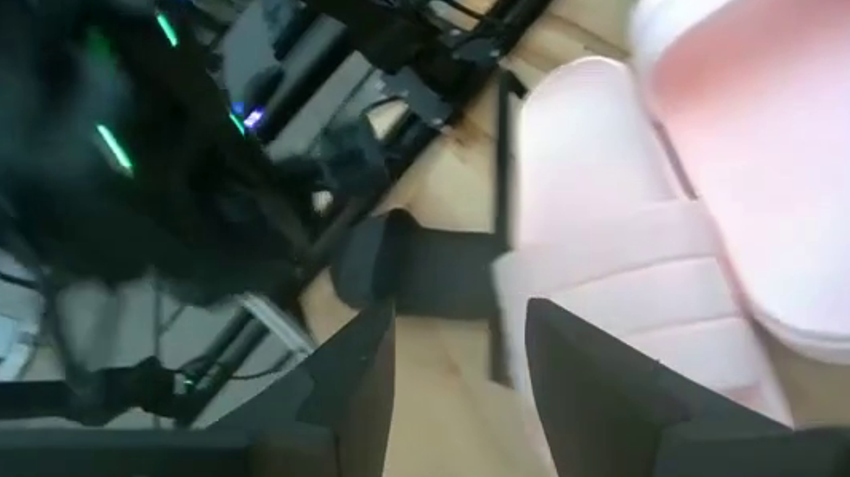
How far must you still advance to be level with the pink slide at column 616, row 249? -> Approximately 9.4cm.
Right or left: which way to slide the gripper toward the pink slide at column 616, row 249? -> Hmm, right.
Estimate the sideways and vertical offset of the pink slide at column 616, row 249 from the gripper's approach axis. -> The gripper should go 6.8cm to the right and 2.4cm down.
